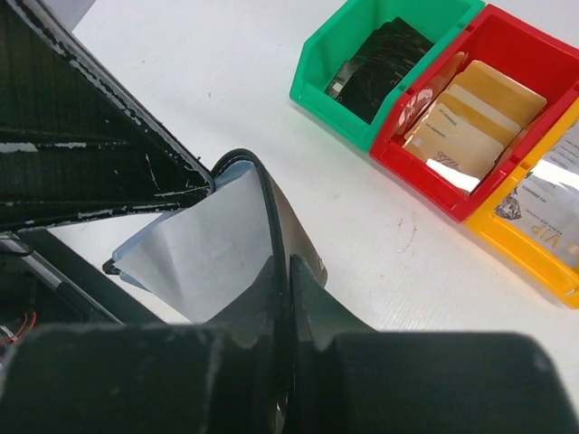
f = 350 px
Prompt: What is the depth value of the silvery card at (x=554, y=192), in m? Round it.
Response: Approximately 0.34 m.

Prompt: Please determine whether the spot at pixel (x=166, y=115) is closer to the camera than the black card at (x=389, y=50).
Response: No

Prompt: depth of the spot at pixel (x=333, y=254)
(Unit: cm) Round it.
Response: About 39 cm.

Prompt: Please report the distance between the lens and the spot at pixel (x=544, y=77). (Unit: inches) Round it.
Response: I'd estimate 14 in.

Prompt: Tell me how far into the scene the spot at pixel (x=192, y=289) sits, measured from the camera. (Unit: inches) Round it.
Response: Maybe 6 in.

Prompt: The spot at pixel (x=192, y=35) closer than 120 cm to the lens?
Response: Yes

